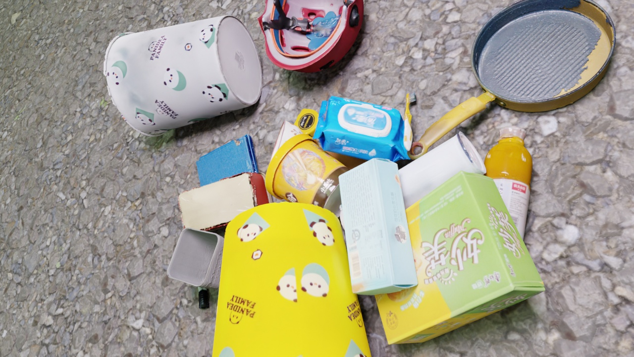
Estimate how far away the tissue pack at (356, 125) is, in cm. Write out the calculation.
Edge pixels: (317, 122), (411, 140)
Real size parallel to the image plane ≈ 15.4 cm
Size in pixels = sqrt((411 - 317)^2 + (140 - 122)^2) = 96 px
Focal length ≈ 450 px
Distance = focal length * real size / size in pixels = 450 * 15.4 / 96 = 72.2 cm
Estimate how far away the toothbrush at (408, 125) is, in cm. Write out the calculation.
Edge pixels: (408, 93), (407, 151)
Real size parallel to the image plane ≈ 9.2 cm
Size in pixels = sqrt((408 - 407)^2 + (151 - 93)^2) = 58 px
Distance = focal length * real size / size in pixels = 450 * 9.2 / 58 = 71.4 cm
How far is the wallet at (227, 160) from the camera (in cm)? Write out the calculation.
Edge pixels: (196, 167), (254, 152)
Real size parallel to the image plane ≈ 12.2 cm
Size in pixels = sqrt((254 - 196)^2 + (167 - 152)^2) = 60 px
Distance = focal length * real size / size in pixels = 450 * 12.2 / 60 = 91.5 cm
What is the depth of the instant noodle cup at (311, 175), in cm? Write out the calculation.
Edge pixels: (265, 175), (340, 198)
Real size parallel to the image plane ≈ 12.8 cm
Size in pixels = sqrt((340 - 265)^2 + (198 - 175)^2) = 78 px
Distance = focal length * real size / size in pixels = 450 * 12.8 / 78 = 73.8 cm
